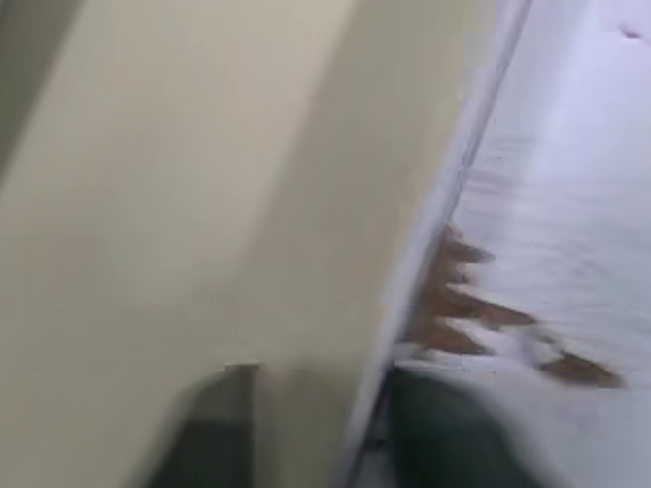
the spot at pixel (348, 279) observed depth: 4 inches.
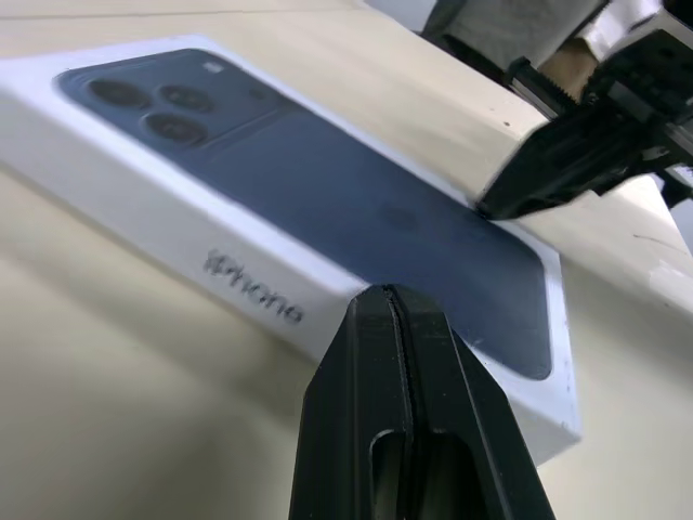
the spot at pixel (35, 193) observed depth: 5 inches.
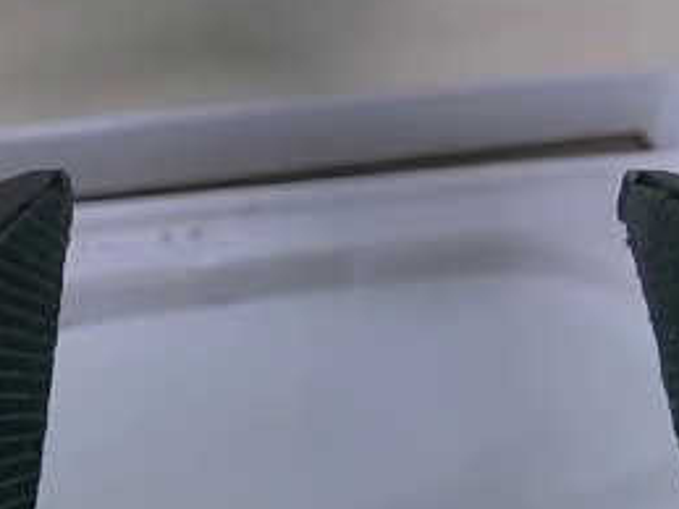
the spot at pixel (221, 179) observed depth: 8 inches.
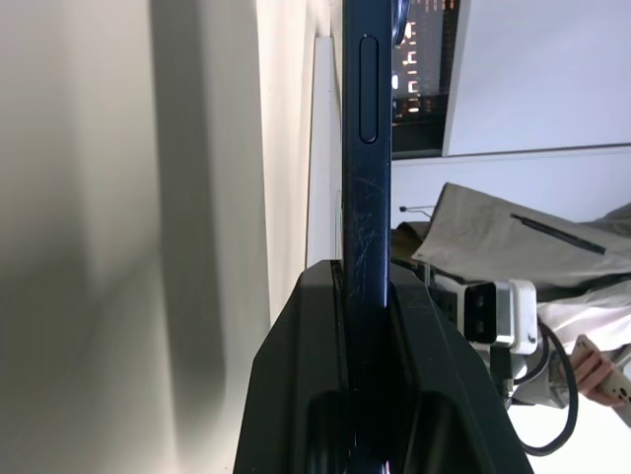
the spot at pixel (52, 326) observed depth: 3 inches.
